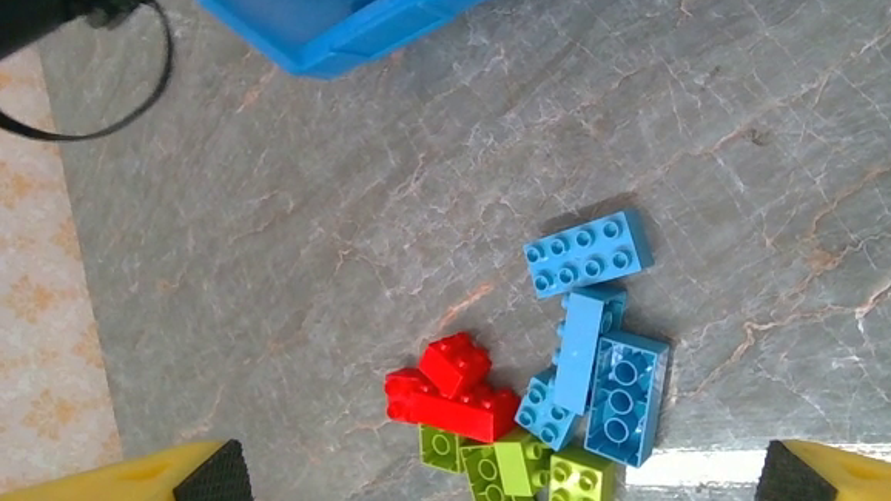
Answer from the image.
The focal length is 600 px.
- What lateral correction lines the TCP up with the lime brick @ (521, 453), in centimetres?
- For the lime brick @ (521, 453): 1.2 cm to the right.
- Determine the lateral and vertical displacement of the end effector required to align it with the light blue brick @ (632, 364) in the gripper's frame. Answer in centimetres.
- The sideways and vertical offset from the gripper's axis to the light blue brick @ (632, 364) is 6.7 cm to the right and 11.8 cm down.
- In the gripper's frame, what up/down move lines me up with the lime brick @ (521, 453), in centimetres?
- The TCP, moving up or down in gripper coordinates to center on the lime brick @ (521, 453), needs to go 18.3 cm down.
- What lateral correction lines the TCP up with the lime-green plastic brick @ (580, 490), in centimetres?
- For the lime-green plastic brick @ (580, 490): 4.4 cm to the right.
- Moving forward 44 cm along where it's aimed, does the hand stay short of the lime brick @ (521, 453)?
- No
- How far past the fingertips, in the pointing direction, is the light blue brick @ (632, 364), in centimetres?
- Something like 17.8 cm.
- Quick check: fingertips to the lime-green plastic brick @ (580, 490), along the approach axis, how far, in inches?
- 6.6 in along the approach axis.
